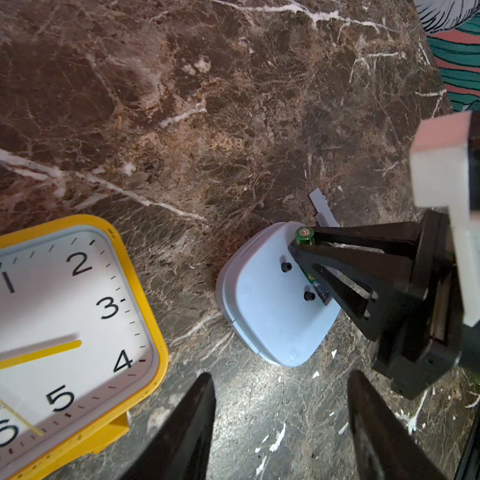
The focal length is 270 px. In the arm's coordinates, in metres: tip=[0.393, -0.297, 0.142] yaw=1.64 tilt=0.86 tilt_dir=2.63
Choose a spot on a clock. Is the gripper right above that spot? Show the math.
Clock: pixel (34, 345)
Where the gripper would land: (187, 340)
Offset right in the image ≈ -0.083 m
Offset up in the image ≈ 0.007 m
Image right, in the arm's axes = (cos(yaw), sin(yaw)) = (cos(1.64), sin(1.64)) = (-0.069, 0.998)
Image up, in the arm's axes = (-sin(yaw), cos(yaw)) = (-0.998, -0.069)
Move = offset right × image right + offset up × image up = -0.083 × (-0.069, 0.998) + 0.007 × (-0.998, -0.069) = (-0.001, -0.083) m
Goal = tip + move = (0.393, -0.297) + (-0.001, -0.083) = (0.392, -0.380) m
Distance to move = √((-0.001)² + (-0.083)²) = 0.083 m
Lined up (within 0.02 m)? 0.083 ≥ 0.02, so no
